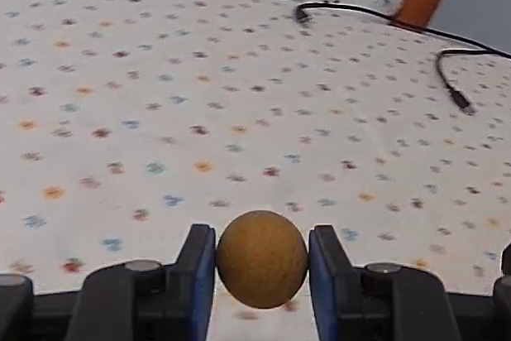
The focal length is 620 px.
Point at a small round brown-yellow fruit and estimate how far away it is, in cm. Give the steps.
Location: (260, 252)
Endpoints: (222, 233), (300, 285)
Size in pixels = sqrt((300 - 222)^2 + (285 - 233)^2) = 94 px
Actual size: about 2.3 cm
Depth = focal length * actual size / size in pixels = 620 * 2.3 / 94 = 15.2 cm
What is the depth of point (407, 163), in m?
0.367
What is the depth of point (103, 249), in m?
0.231
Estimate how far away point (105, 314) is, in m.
0.087
